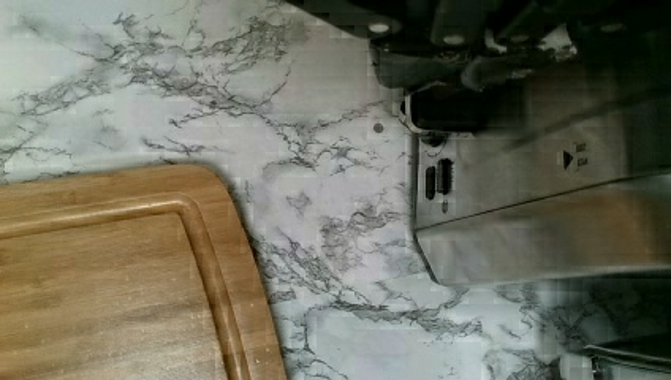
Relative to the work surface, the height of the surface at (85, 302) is 1.8 centimetres.
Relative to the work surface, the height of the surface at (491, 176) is 10.1 centimetres.
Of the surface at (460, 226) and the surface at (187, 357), the surface at (187, 357) is lower.
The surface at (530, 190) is 12.4 centimetres above the work surface.
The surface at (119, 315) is 1.8 centimetres above the work surface.
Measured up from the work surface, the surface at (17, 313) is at 1.9 centimetres.
